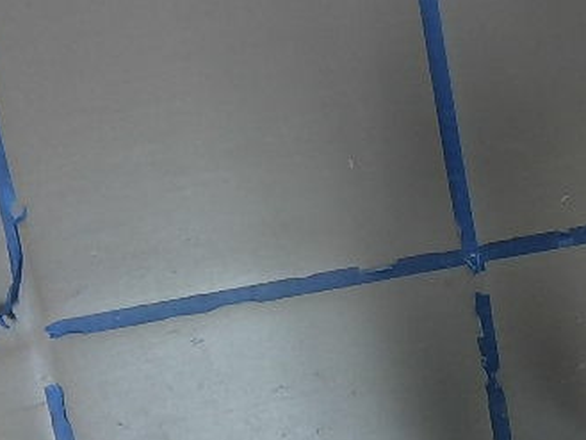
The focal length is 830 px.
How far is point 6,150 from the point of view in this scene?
459 mm

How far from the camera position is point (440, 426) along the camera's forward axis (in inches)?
17.90

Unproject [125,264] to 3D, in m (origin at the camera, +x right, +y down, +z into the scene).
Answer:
(-0.090, 0.025, 0.460)

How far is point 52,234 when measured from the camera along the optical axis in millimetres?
461

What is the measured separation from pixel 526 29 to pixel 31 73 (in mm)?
263

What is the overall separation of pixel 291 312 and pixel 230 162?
0.287 feet

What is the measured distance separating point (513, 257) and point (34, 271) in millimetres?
261

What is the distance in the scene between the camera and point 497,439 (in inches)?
17.85

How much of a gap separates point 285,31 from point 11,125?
153 millimetres

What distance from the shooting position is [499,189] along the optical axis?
1.461 ft

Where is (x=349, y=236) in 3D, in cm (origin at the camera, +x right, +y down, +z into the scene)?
(3.1, 0.9, 45.2)

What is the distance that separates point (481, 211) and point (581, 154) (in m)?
0.06

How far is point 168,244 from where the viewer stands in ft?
1.50

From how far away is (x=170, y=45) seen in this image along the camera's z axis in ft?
1.48

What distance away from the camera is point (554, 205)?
44.4cm

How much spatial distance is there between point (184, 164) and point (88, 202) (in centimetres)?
5.5

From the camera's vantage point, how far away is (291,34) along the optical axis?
44.7 centimetres

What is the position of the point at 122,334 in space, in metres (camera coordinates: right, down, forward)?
(-0.093, 0.063, 0.462)
